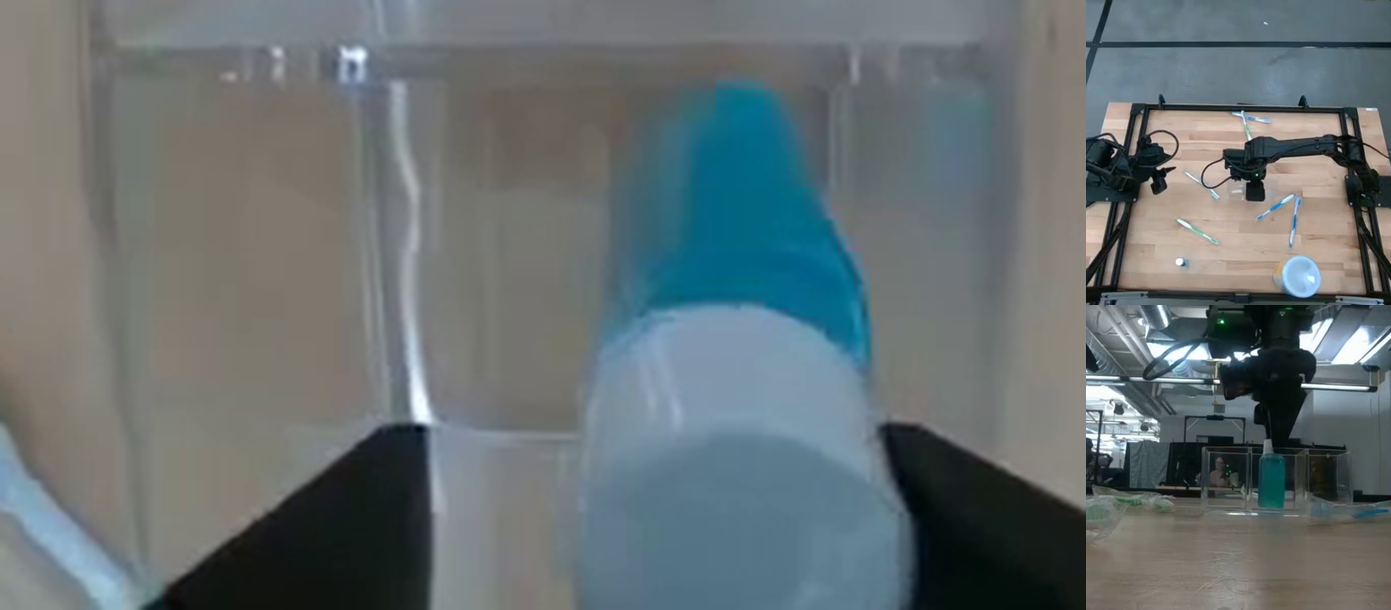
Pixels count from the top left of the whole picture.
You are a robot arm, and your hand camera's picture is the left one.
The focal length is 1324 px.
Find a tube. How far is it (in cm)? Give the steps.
Position in the image: (737, 408)
Edges: (587, 396), (867, 396)
Apparent span = 867 − 587 = 280 px
True span ≈ 2.0 cm
Distance = focal length × true span ÷ apparent span = 1324 × 2.0 ÷ 280 = 9.5 cm
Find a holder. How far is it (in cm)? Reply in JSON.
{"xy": [547, 193], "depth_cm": 17.9}
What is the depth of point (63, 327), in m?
0.19
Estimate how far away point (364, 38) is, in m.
0.18
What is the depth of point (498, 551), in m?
0.20
